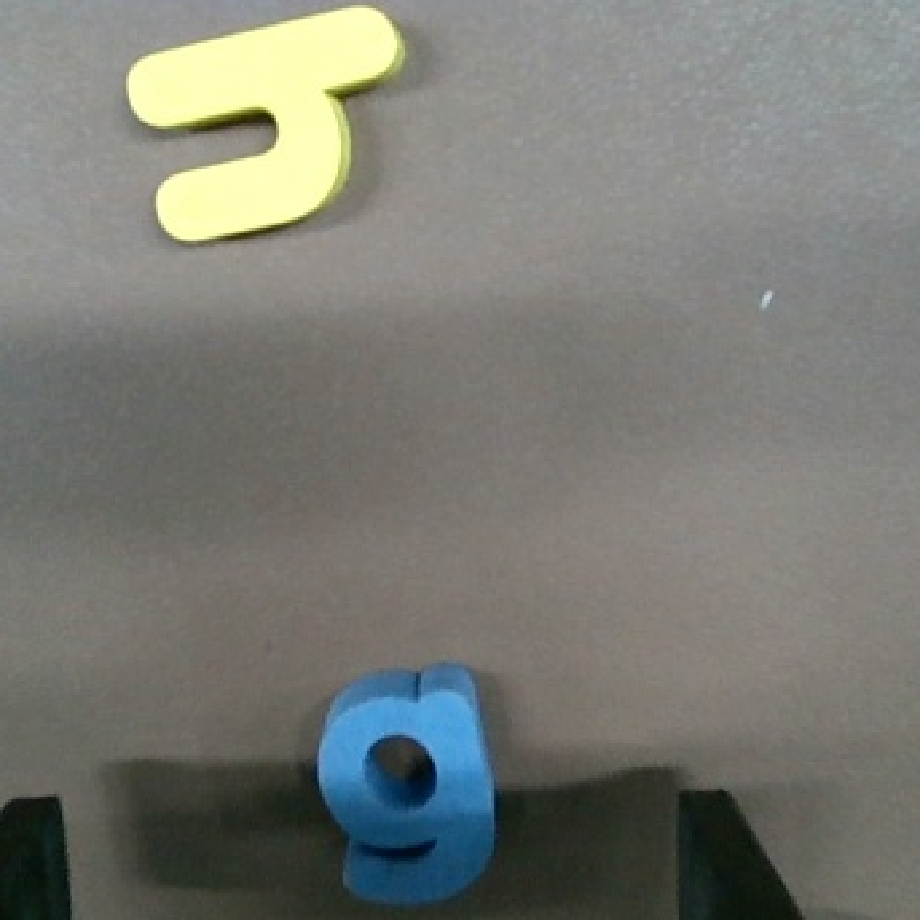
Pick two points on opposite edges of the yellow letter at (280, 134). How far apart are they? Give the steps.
Real span ≈ 2.3 cm
Endpoints: (256, 31), (300, 219)
Apparent span = √((300 - 256)² + (219 - 31)²) = 193 px
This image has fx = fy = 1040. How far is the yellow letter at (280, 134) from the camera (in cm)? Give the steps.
Distance from the camera = focal length · real span / apparent span = 1040 · 2.3 / 193 = 12.4 cm
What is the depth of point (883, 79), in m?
0.130
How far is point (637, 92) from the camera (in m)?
0.132
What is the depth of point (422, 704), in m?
0.143
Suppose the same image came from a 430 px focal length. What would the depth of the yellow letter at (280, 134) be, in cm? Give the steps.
Distance from the camera = focal length · real span / apparent span = 430 · 2.3 / 193 = 5.1 cm
